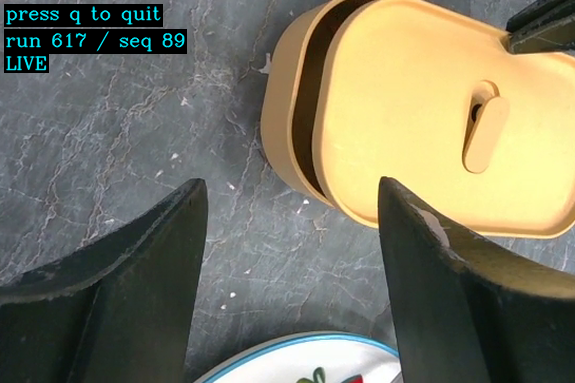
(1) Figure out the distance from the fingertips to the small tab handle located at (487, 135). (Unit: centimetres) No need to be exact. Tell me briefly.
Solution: Around 12 cm to the small tab handle located at (487, 135).
